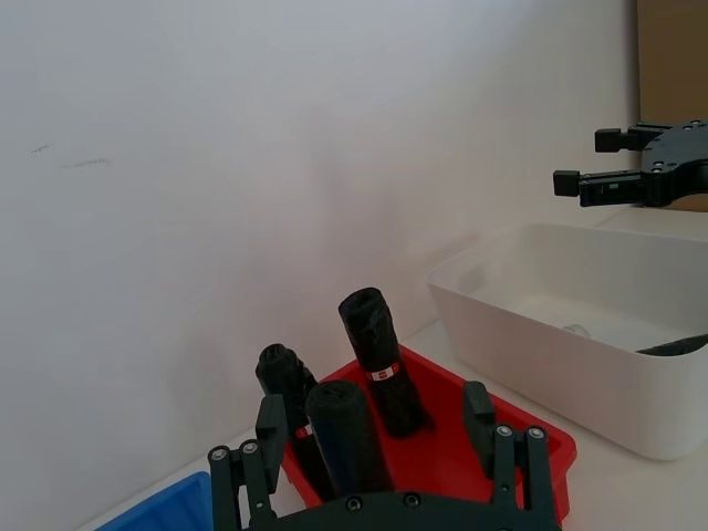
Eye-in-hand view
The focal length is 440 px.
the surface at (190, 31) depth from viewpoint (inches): 17.1
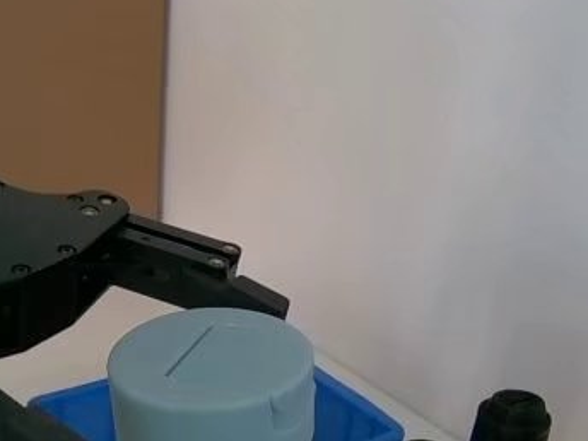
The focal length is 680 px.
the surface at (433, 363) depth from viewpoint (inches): 25.3
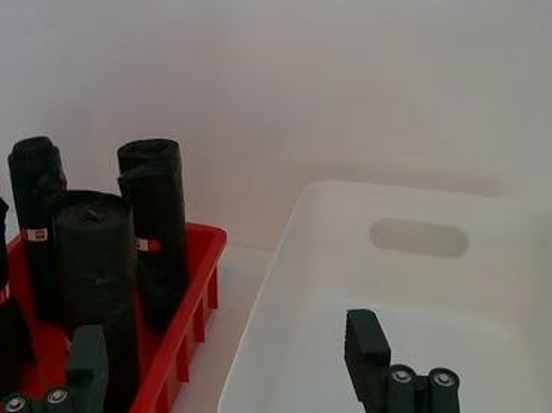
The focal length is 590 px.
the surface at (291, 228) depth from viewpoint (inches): 17.2
